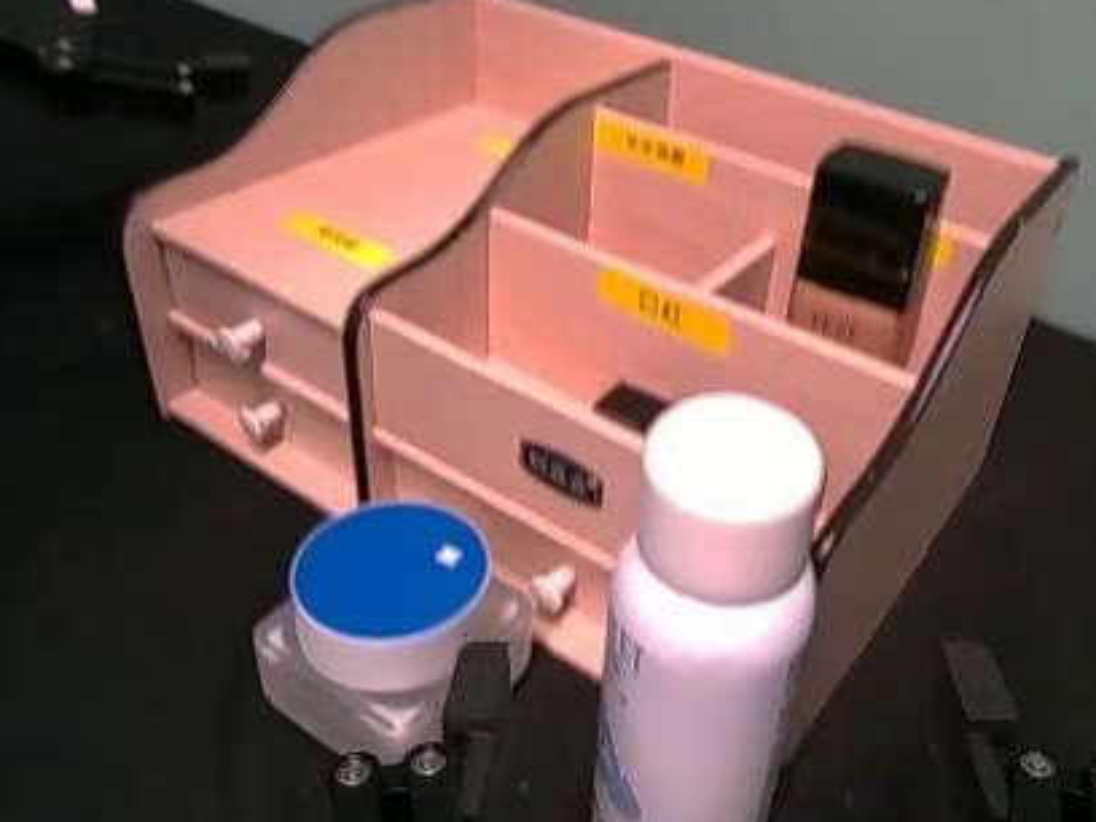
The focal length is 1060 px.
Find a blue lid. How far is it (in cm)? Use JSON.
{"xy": [393, 570], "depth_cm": 28.8}
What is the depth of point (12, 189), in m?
0.56
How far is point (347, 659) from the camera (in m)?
0.27
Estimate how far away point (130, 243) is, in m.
0.38
